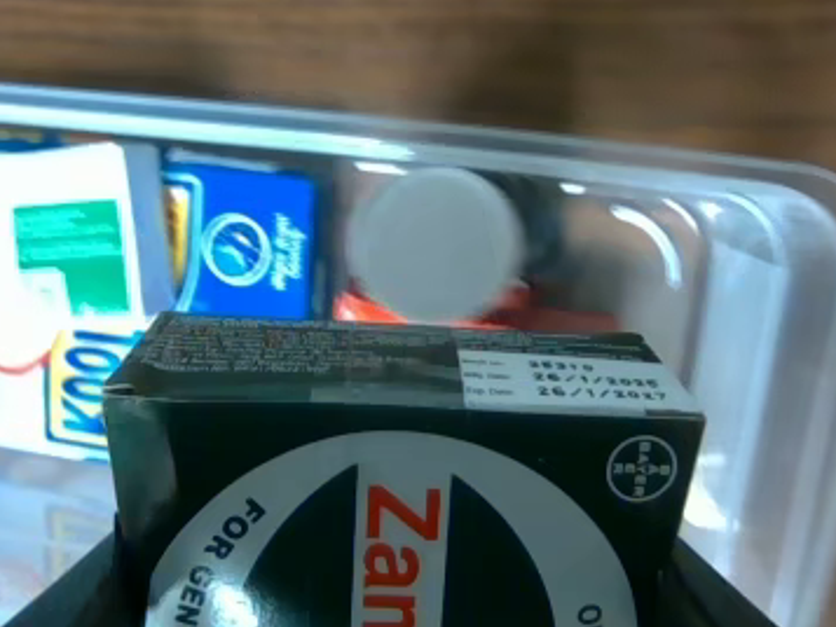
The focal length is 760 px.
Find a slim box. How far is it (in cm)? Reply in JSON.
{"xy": [403, 485], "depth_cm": 7.6}
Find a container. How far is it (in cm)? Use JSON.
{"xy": [727, 249], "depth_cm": 23.5}
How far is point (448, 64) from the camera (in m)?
0.245
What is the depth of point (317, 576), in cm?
7.8
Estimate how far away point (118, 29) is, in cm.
26.1
